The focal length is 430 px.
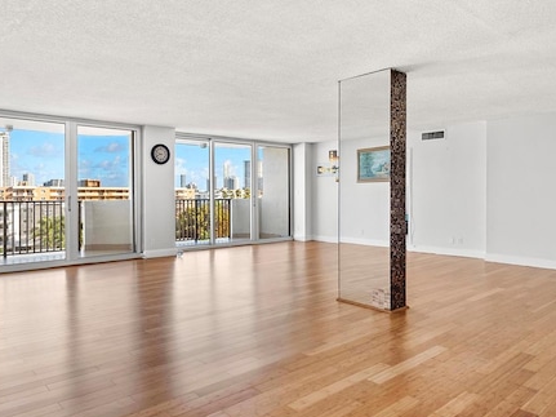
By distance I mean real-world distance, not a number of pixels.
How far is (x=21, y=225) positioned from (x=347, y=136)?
18.5 feet

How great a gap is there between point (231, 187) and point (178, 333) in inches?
260

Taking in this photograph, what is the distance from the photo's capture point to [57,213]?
7156mm

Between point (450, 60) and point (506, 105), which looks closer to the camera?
point (450, 60)

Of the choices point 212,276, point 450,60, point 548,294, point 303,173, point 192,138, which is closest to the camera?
point 450,60

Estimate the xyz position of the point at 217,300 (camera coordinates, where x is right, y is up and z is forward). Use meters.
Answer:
(-0.69, -1.02, 4.81)

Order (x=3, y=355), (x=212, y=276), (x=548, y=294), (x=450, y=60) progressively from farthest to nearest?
(x=212, y=276) > (x=548, y=294) > (x=450, y=60) > (x=3, y=355)

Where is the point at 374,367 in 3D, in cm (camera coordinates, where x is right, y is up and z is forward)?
(64, -107, 299)

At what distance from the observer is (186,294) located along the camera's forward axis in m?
5.05

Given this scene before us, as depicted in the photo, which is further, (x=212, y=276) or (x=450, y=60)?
(x=212, y=276)

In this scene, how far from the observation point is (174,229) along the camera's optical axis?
845 centimetres

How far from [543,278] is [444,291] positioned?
72.3 inches

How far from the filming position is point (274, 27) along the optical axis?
321 centimetres

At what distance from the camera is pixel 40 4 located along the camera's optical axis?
2700 mm

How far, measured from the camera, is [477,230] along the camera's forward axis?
321 inches

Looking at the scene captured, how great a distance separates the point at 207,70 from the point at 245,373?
2.94 metres

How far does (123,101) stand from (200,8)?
11.0 ft

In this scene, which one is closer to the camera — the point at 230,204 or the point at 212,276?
the point at 212,276

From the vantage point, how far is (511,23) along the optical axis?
128 inches

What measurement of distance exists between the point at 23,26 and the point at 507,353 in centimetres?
433

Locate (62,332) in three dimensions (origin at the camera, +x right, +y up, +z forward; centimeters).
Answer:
(-185, -106, 360)

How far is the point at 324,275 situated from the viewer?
247 inches

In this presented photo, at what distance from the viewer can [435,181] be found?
344 inches
